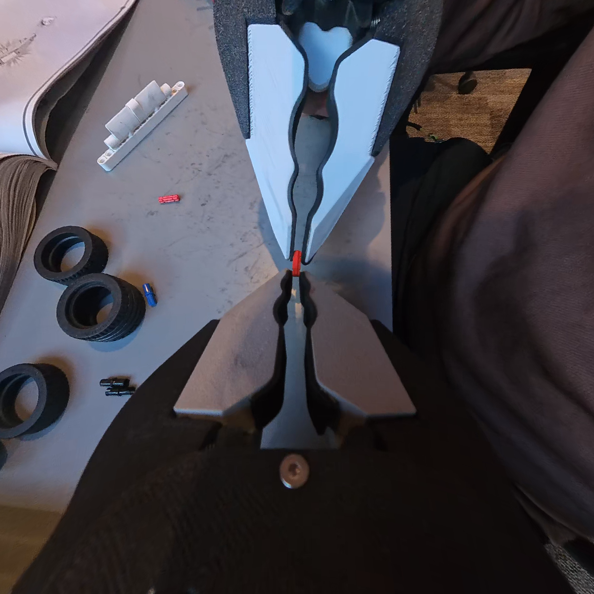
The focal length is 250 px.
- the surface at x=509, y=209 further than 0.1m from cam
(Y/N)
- Y
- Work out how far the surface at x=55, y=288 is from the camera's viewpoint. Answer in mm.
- The depth is 184mm.
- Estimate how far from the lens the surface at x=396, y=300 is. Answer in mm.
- Maybe 270mm.
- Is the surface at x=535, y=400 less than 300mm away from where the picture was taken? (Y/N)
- Y
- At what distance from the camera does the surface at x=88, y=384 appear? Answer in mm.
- The surface at x=88, y=384 sits about 165mm away.
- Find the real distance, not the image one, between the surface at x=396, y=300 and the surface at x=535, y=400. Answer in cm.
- 14.3cm or so.
